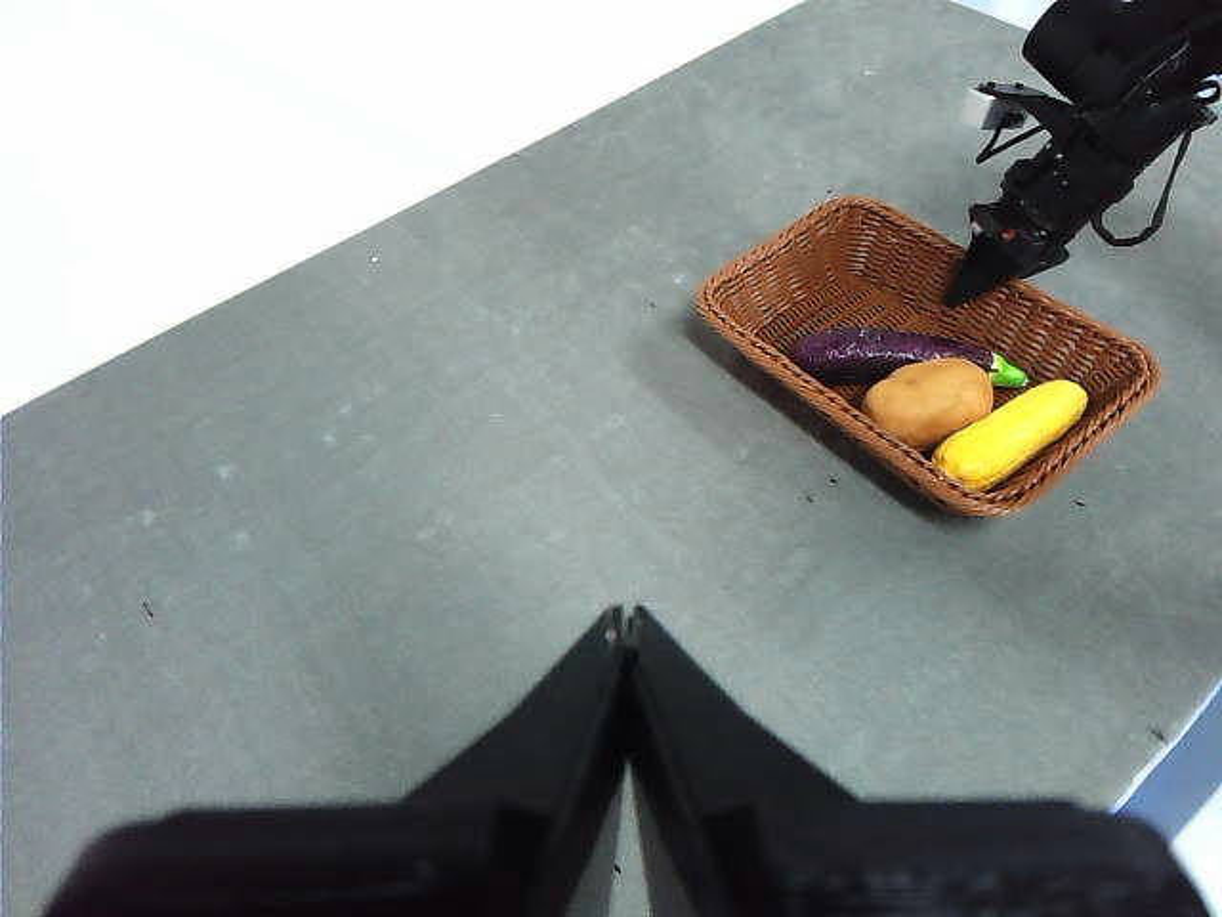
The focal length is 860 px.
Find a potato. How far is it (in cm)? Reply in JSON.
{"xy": [930, 400], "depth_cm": 59.2}
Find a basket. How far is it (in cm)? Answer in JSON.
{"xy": [854, 266], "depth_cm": 75.2}
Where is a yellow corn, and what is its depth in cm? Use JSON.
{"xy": [1003, 440], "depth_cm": 56.7}
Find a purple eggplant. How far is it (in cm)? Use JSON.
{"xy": [842, 354], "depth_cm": 64.6}
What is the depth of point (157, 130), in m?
0.687
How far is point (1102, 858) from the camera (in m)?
0.053
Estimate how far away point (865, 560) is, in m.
0.586
